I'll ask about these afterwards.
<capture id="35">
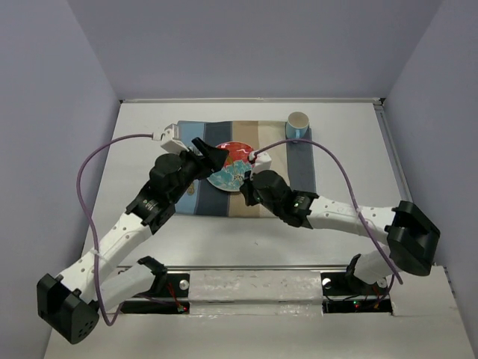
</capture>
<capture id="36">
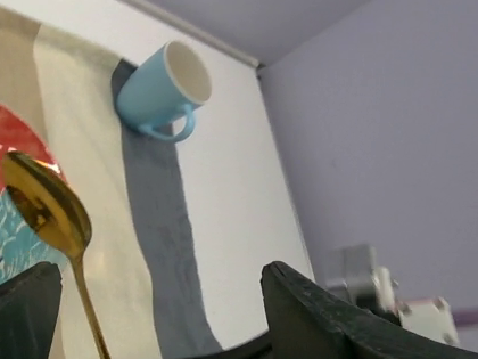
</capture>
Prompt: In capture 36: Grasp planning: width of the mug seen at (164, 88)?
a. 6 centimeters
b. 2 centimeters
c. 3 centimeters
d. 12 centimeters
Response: d

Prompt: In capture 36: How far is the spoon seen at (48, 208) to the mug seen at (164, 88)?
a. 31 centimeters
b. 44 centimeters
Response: a

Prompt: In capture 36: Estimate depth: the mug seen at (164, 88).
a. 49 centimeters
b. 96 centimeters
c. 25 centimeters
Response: a

